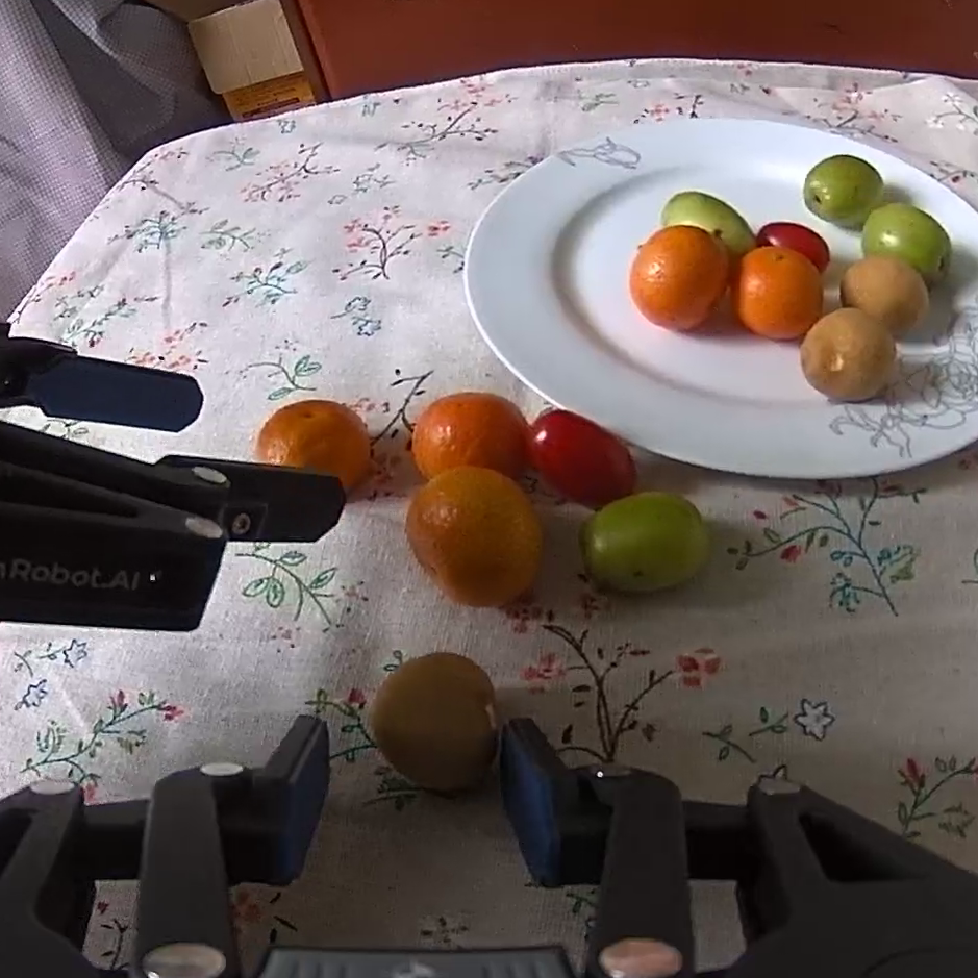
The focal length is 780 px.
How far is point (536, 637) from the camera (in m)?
0.187
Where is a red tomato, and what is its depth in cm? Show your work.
Location: (580, 457)
Edge pixels: (560, 493), (601, 427)
Apparent size = √((601 - 560)² + (493 - 427)²) = 78 px
Physical size ≈ 2.0 cm
Distance from the camera = focal length × physical size / apparent size = 780 × 2.0 / 78 = 20.0 cm
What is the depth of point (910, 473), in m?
0.180
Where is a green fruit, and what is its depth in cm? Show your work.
Location: (644, 542)
Edge pixels: (583, 554), (707, 530)
Apparent size = √((707 - 583)² + (554 - 530)²) = 126 px
Physical size ≈ 3.1 cm
Distance from the camera = focal length × physical size / apparent size = 780 × 3.1 / 126 = 19.2 cm
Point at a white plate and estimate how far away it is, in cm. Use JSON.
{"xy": [725, 400], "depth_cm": 20.9}
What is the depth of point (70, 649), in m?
0.222
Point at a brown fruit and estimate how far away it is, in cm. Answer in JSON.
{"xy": [847, 353], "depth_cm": 18.3}
